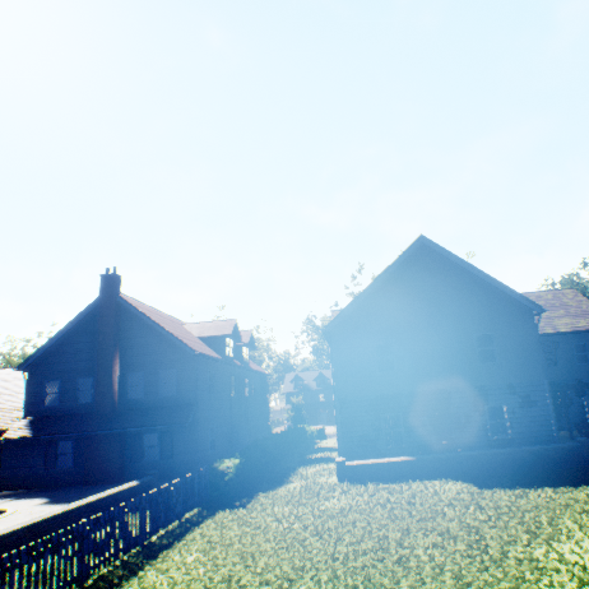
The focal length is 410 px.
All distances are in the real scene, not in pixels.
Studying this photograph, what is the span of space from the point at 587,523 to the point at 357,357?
1219cm

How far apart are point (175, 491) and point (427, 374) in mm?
12194

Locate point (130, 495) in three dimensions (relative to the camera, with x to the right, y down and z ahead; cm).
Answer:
(-638, 805, 1655)

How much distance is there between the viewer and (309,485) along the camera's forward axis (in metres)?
16.8

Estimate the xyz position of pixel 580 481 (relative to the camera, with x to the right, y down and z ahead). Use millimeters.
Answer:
(9790, 6439, 12633)

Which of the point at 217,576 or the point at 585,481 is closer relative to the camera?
the point at 217,576

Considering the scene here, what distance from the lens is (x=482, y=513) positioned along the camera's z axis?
412 inches

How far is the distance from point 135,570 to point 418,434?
13.3 meters

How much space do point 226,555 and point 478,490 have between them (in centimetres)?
866

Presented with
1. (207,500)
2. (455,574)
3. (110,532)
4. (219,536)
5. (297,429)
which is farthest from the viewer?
(297,429)

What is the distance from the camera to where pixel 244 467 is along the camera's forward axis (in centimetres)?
1836

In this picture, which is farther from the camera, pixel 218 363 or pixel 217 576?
pixel 218 363

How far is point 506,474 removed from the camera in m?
14.6

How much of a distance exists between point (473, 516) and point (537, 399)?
34.3ft

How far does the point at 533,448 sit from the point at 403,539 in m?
9.72

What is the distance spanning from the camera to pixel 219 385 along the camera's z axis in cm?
2866

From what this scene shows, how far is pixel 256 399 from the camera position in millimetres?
38535

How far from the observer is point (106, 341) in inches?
999

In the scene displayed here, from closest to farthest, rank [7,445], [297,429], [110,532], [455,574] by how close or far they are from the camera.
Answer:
[455,574], [110,532], [7,445], [297,429]

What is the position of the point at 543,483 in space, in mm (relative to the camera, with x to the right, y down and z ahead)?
(8504, 6508, 12726)

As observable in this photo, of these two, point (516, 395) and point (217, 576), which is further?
point (516, 395)

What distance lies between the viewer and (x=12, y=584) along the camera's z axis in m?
7.26

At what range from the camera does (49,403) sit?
2726 cm
